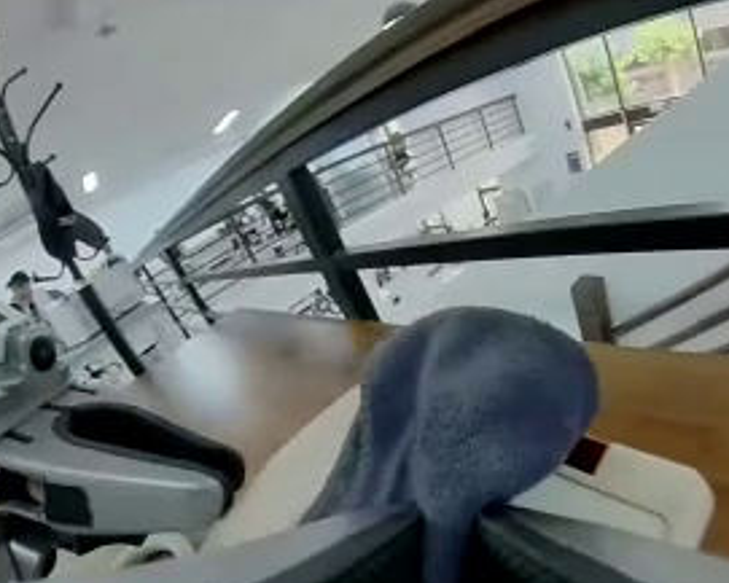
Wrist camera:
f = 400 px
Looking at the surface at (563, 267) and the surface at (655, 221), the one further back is the surface at (563, 267).
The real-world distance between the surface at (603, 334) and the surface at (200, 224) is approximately 2.19 m.
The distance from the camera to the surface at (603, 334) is 2.16 m.
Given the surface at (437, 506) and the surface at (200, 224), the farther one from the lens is the surface at (200, 224).
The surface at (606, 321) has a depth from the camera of 2.12 m.
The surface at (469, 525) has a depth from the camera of 0.09 m.
